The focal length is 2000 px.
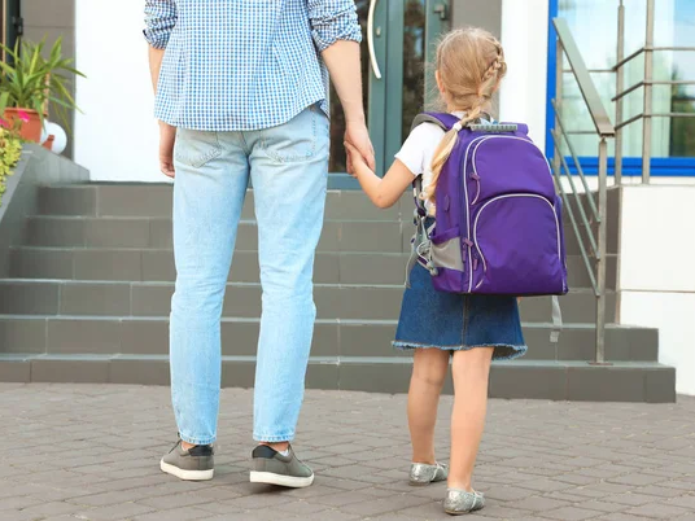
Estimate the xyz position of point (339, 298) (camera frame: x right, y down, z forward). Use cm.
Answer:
(-5, 21, 1087)

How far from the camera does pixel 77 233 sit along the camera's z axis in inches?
479

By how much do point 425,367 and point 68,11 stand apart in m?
9.24

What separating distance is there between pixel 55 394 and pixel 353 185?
21.5 ft

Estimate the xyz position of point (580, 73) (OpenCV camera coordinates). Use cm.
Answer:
(131, -105, 1123)

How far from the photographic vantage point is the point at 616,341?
1052 cm

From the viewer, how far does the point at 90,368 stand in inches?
394

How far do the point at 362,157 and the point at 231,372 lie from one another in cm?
411

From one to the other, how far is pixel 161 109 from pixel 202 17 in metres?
0.34

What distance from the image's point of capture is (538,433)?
26.8 feet

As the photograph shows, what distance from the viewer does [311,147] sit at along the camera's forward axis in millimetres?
5910

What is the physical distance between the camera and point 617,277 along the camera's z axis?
11373mm

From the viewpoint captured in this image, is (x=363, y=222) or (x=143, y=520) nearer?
(x=143, y=520)

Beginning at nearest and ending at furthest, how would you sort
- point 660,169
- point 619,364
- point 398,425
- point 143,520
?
point 143,520 < point 398,425 < point 619,364 < point 660,169

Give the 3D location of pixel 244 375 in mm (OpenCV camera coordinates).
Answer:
(-511, 568, 9913)

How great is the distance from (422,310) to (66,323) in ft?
15.6

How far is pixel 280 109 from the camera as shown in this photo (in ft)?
19.0

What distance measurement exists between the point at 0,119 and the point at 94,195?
773mm

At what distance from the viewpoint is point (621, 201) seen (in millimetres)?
11324

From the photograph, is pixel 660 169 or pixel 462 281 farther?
pixel 660 169

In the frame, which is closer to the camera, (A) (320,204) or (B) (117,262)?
(A) (320,204)

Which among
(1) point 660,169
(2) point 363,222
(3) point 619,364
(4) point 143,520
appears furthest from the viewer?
(1) point 660,169

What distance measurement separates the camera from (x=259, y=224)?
236 inches
